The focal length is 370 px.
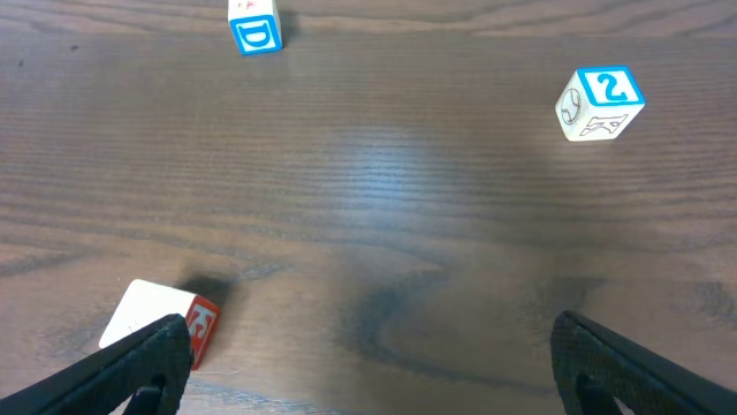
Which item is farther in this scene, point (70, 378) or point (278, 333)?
point (278, 333)

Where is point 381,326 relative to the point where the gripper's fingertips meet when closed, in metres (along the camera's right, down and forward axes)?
(0.008, 0.023, 0.083)

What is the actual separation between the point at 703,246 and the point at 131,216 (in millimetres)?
308

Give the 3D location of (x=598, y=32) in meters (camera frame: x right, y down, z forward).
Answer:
(0.169, -0.125, 0.268)

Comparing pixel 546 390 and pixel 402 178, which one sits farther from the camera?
pixel 402 178

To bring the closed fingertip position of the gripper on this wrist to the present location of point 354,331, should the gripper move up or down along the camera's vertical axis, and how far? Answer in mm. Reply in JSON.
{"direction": "down", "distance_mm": 25}

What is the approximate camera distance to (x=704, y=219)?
198mm

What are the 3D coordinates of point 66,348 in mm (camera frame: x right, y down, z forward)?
(-144, 69, 178)

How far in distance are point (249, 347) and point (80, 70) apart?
241mm

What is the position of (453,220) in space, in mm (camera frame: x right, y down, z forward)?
(48, 8, 202)

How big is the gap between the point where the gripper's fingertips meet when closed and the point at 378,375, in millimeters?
84

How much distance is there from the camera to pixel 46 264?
7.82 inches

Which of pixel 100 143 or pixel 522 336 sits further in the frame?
pixel 100 143

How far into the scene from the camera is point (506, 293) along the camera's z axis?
18.3cm

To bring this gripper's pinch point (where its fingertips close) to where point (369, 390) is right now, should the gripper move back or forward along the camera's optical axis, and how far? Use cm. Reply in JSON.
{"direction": "forward", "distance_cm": 7.1}

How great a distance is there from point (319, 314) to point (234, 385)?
0.160ft

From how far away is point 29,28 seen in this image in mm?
290

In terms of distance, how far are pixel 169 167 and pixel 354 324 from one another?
0.478 ft

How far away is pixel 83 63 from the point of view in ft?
0.89

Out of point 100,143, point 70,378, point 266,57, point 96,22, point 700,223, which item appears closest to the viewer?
point 70,378

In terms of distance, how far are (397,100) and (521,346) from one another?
0.16m

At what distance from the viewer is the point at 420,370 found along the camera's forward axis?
168mm

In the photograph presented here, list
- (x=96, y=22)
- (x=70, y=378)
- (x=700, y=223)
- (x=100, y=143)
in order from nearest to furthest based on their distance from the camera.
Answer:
(x=70, y=378), (x=700, y=223), (x=100, y=143), (x=96, y=22)

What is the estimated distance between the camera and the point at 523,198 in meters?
0.21

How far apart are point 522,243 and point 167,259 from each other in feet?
0.61

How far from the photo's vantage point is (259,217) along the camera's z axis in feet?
0.68

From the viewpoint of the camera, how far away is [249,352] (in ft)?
0.57
